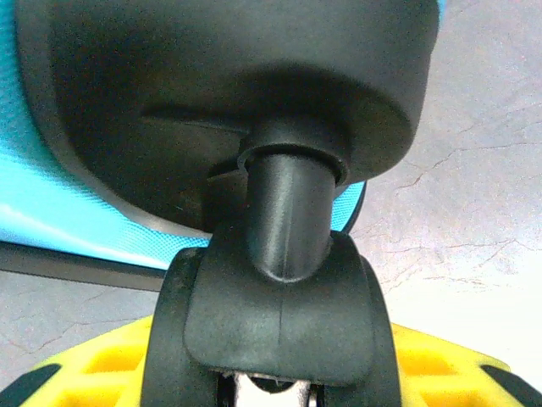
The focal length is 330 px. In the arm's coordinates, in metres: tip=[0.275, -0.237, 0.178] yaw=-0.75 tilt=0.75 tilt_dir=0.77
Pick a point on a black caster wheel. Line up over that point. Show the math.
Black caster wheel: at (271, 322)
Going straight down, the gripper lands at: (258, 315)
Gap right in the image ≈ -0.001 m
Gap up in the image ≈ 0.003 m
Image right, in the arm's axes = (cos(yaw), sin(yaw)) = (cos(-0.75), sin(-0.75)) = (0.732, -0.682)
Image up, in the arm's axes = (-sin(yaw), cos(yaw)) = (0.682, 0.732)
Move = gap right × image right + gap up × image up = -0.001 × (0.732, -0.682) + 0.003 × (0.682, 0.732) = (0.001, 0.003) m
Target = tip + move = (0.275, -0.237) + (0.001, 0.003) = (0.276, -0.234) m
Distance to move = √(0.001² + 0.003²) = 0.003 m
Lined up before the move (within 0.02 m)? 0.003 < 0.02, so yes
